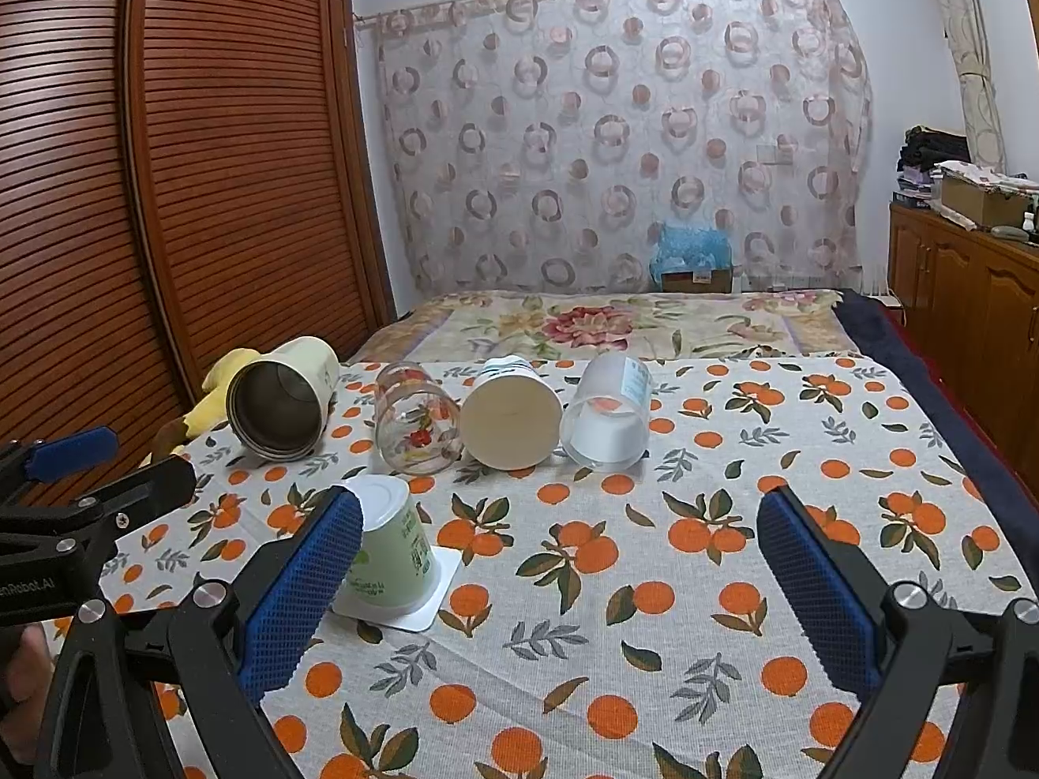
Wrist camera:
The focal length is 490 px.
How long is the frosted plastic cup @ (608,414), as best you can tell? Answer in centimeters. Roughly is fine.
8 centimeters
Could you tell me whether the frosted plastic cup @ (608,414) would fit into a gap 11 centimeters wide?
Yes
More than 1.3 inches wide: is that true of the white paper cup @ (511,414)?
Yes
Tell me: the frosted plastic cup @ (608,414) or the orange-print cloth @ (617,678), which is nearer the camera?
The orange-print cloth
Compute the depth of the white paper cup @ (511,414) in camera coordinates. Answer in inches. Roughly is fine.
13 inches
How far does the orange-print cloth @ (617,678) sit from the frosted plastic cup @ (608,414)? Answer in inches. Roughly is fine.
7 inches
